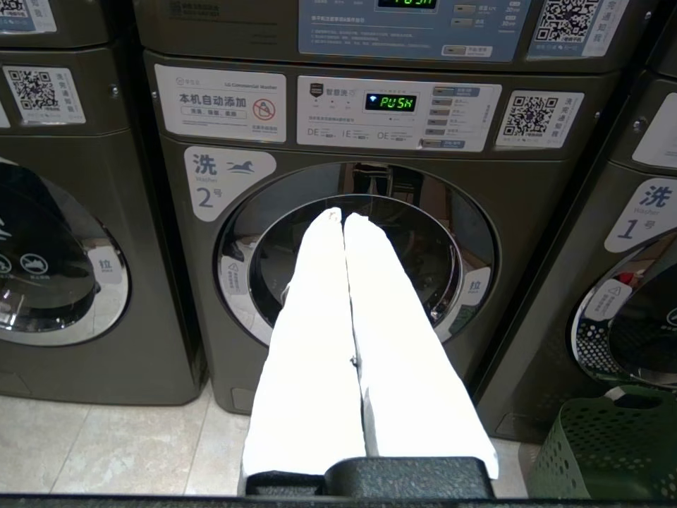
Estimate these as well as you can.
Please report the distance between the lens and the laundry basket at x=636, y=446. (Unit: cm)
113cm.
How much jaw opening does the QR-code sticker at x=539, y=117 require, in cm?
10cm.
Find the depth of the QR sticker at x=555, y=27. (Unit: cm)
58cm.
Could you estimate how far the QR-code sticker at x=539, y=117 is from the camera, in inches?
26in.
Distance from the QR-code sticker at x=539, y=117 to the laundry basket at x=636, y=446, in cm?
95cm.
